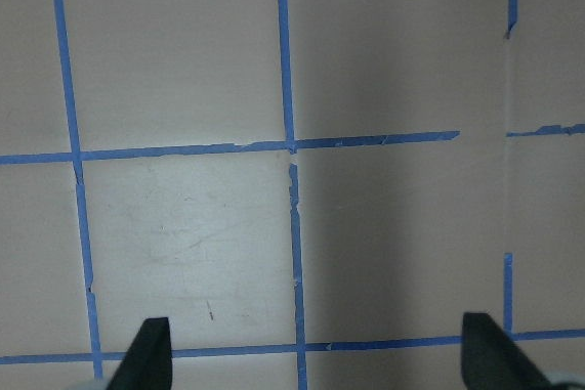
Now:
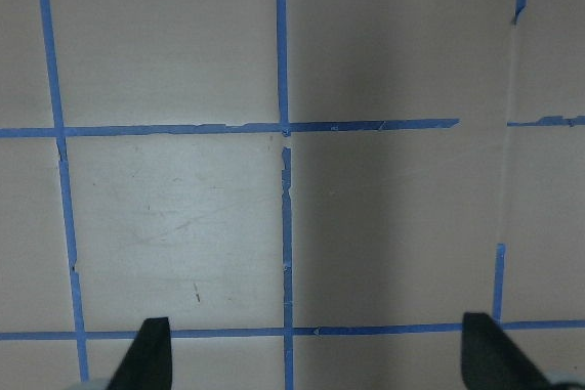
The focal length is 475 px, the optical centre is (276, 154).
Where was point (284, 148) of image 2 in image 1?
[291, 165]
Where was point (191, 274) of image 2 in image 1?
[204, 292]
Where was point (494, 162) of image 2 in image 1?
[496, 172]
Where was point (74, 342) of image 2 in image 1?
[90, 364]
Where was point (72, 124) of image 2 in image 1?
[88, 148]
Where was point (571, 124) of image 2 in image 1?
[569, 132]
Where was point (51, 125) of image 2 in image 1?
[68, 150]
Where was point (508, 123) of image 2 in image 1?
[507, 133]
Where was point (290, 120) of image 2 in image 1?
[296, 137]
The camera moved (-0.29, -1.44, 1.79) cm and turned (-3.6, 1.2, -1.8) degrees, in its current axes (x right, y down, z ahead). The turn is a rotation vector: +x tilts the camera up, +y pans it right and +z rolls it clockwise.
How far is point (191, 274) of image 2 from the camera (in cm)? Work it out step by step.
Match in image 1: (204, 292)
Lens distortion: small
Corrected for the turn = (204, 292) rotated by (3.6, -1.2, 1.8) degrees = (191, 258)
Shift in y = 258 - 274 = -16 px
Pixels from centre = 258 - 154 = 104 px
Depth = (focal length * move down - pixels from centre * move ahead) / shift = (475 * (-1.44) - 104 * 1.79) / (-16) = (-684 - 186.16) / (-16) = -870.16 / (-16) = 54.4 cm
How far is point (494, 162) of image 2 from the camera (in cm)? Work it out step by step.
Match in image 1: (496, 172)
Lens distortion: small
Corrected for the turn = (496, 172) rotated by (3.6, -1.2, 1.8) degrees = (484, 149)
Shift in y = 149 - 162 = -13 px
Pixels from centre = 149 - 154 = -5 px
Depth = (focal length * move down - pixels from centre * move ahead) / shift = (475 * (-1.44) - (-5) * 1.79) / (-13) = (-684 - (-8.95)) / (-13) = -675.05 / (-13) = 51.9 cm
